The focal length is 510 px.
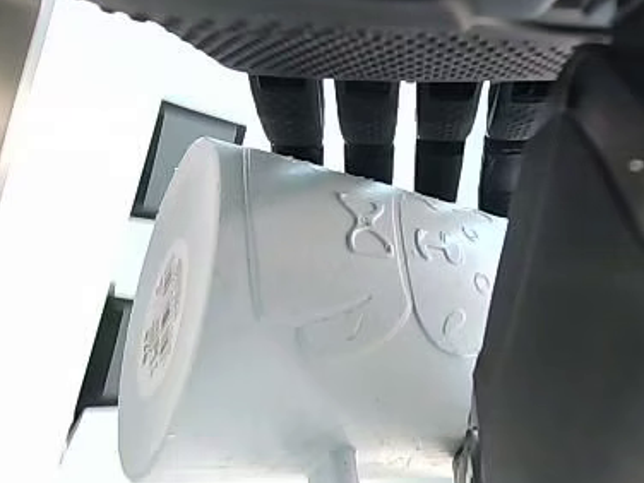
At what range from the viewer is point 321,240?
3.64 inches

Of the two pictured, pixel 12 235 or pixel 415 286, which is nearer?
pixel 415 286

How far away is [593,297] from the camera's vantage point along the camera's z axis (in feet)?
0.156

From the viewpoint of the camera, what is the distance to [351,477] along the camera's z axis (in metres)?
0.091

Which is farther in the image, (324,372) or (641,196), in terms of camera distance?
(324,372)

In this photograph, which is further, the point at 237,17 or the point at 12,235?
the point at 12,235

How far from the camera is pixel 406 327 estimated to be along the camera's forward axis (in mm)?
92

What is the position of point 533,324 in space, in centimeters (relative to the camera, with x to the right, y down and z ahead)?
(2.4, 0.9, 5.4)

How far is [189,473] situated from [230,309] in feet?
0.099

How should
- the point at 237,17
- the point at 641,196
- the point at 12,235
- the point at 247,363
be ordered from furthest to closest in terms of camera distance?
1. the point at 12,235
2. the point at 247,363
3. the point at 237,17
4. the point at 641,196

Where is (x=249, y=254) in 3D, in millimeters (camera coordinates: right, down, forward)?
(-12, 2, 87)

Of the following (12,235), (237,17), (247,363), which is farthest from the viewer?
(12,235)

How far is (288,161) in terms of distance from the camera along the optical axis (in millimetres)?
98

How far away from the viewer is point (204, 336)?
0.270ft

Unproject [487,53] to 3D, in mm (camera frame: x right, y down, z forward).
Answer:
(23, -26, 66)

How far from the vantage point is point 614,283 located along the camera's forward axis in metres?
0.045

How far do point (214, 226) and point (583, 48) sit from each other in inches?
2.41

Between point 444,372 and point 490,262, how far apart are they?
0.027m

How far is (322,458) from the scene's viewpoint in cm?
9.2

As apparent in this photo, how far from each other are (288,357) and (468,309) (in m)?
0.036

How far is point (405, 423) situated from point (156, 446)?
0.041 m

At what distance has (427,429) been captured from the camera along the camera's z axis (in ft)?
0.301

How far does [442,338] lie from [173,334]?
0.047 m
